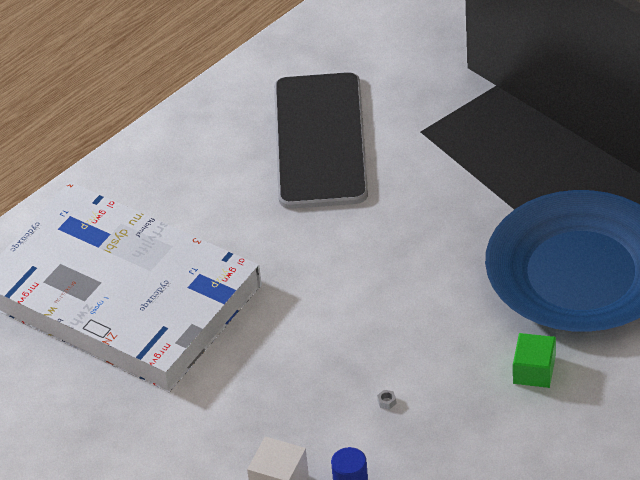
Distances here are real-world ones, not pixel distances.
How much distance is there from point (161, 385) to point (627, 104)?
1.431 feet

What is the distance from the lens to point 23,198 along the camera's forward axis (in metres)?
3.38

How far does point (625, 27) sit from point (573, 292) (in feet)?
0.69

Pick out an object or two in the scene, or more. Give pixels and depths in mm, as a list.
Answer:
- block [534,360]: 1945 mm
- book [122,285]: 2024 mm

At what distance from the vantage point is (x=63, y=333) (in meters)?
2.01

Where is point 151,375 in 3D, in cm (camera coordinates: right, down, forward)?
(-12.9, 10.4, 198.0)

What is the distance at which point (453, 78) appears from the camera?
2.20m

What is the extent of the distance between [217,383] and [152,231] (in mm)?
152

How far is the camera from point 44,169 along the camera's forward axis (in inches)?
134.34

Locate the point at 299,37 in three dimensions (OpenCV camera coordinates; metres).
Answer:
(-0.018, -0.176, 2.245)

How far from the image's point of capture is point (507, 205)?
2.09 metres

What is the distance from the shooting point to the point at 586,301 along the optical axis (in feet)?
6.59

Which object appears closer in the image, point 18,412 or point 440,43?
point 18,412

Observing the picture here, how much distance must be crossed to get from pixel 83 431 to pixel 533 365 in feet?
1.13

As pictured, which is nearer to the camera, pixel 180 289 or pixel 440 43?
pixel 180 289

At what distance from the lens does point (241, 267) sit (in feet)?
6.66

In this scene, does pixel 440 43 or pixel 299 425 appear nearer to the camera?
pixel 299 425

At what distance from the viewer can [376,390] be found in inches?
77.45
